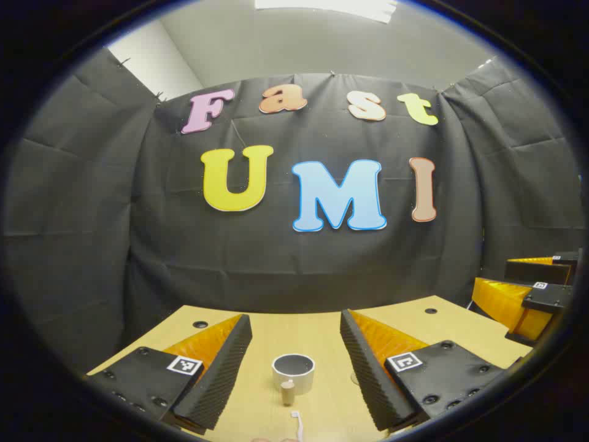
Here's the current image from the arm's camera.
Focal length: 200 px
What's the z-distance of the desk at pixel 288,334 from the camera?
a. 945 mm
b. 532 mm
b
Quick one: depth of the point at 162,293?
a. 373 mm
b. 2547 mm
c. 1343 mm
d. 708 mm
d
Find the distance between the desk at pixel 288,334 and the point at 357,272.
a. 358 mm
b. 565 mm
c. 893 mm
a
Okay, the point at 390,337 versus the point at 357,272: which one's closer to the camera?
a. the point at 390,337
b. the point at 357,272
a
